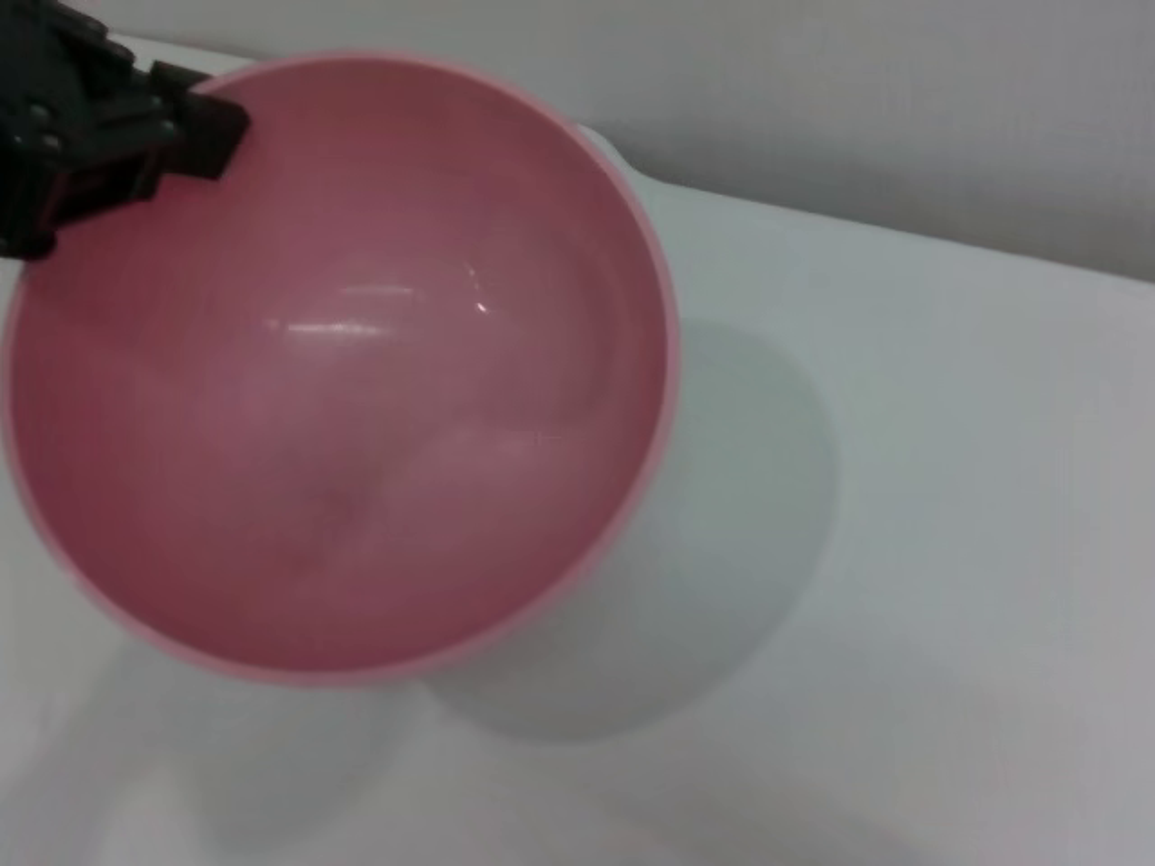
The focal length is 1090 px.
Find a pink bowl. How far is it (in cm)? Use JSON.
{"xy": [343, 392], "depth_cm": 29.8}
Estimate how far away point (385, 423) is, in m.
0.30
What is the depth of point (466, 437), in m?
0.30
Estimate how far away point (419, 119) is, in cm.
26.8
